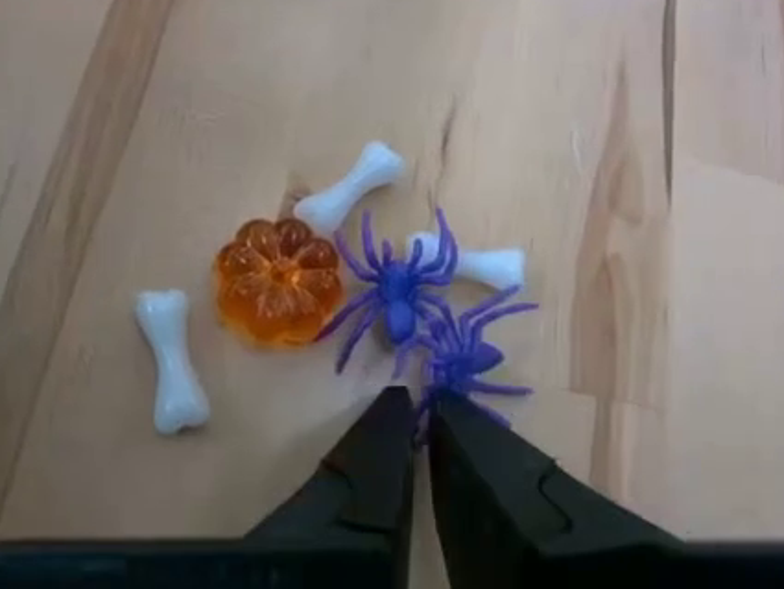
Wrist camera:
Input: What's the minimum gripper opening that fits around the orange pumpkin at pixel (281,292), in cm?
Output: That'd be about 2.2 cm.
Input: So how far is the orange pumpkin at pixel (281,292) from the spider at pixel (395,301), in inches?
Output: Approximately 0.9 in.
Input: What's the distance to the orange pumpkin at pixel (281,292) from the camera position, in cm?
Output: Roughly 10.8 cm.
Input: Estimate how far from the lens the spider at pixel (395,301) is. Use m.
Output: Depth: 0.116 m.
